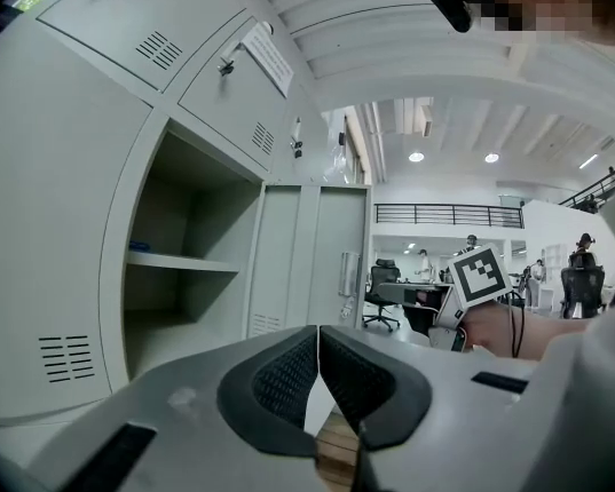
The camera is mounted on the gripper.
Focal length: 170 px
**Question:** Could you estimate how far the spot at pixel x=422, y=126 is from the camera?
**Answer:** 136.1 in

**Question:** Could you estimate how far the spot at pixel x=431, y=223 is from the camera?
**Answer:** 200.7 in

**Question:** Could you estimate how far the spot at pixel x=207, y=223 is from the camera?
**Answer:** 20.2 in

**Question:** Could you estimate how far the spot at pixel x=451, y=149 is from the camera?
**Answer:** 157.7 in

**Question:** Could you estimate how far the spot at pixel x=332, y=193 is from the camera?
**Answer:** 14.7 in

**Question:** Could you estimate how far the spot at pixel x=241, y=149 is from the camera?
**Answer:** 12.9 in

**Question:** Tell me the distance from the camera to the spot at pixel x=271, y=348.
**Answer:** 3.1 in

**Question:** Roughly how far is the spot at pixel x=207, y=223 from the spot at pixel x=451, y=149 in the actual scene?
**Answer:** 261.7 in

